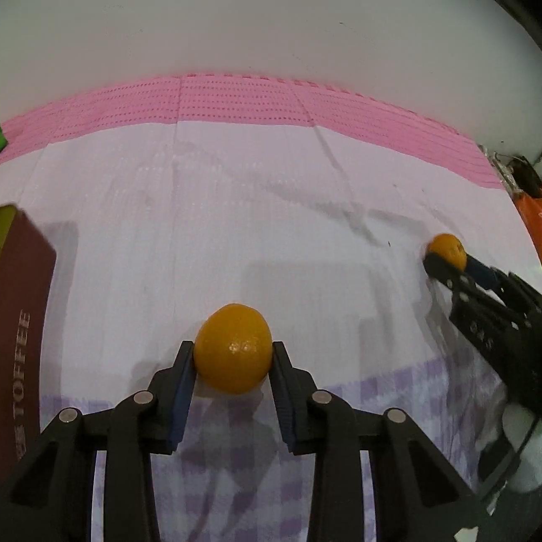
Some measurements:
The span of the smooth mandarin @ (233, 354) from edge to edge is 3.4 cm.
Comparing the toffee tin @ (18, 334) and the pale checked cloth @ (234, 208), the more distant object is the pale checked cloth.
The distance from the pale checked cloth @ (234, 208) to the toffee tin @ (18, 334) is 15.9 cm.
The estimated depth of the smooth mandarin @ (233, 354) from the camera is 10.3 cm.
